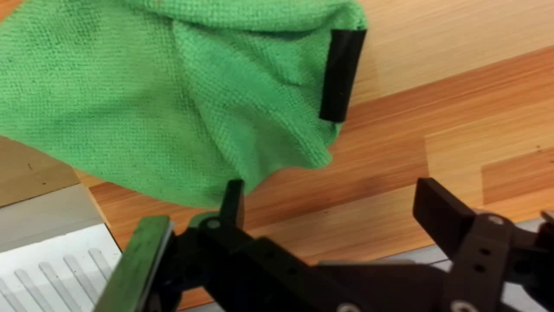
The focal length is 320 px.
sensor-to-spot at pixel column 258, row 72 distance ... 15 centimetres
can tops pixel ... no can tops visible
the spot at pixel column 328, row 202 depth value ... 21 centimetres
